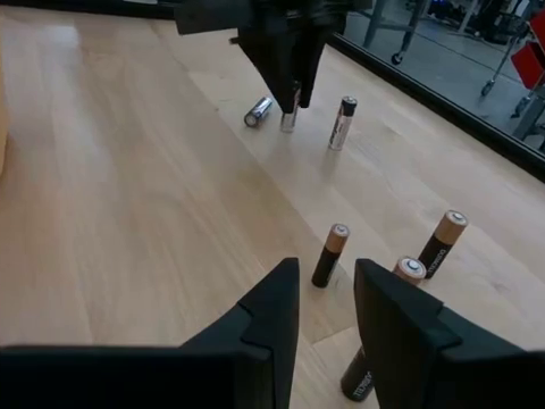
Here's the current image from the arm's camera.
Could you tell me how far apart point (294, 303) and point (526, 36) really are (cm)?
404.0 centimeters

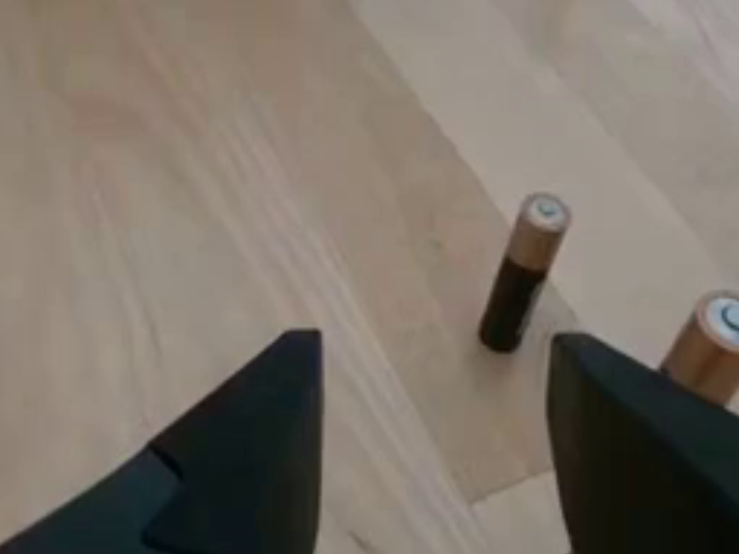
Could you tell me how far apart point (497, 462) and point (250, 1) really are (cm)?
16.3 centimeters

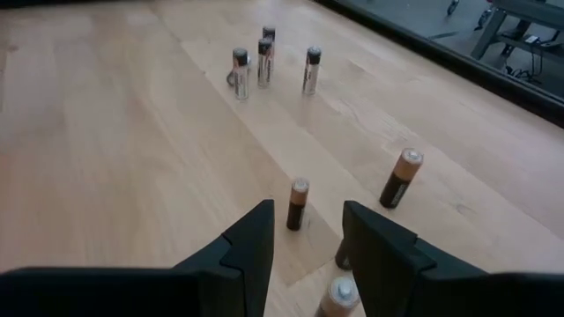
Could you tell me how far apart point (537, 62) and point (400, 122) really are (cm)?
262.9 centimeters

